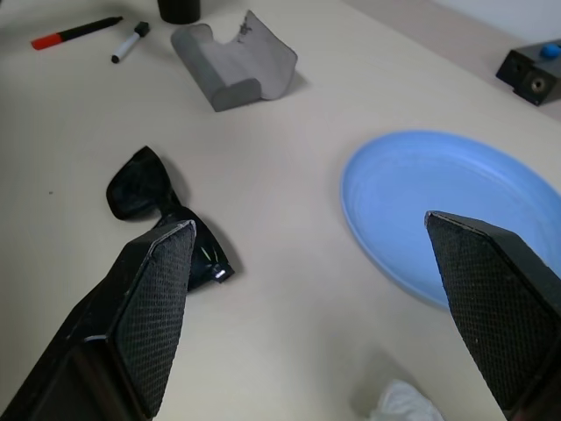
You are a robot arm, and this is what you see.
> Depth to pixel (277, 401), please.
19.5 cm
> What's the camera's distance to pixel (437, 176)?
32.6 cm
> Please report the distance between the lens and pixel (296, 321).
22.7 cm
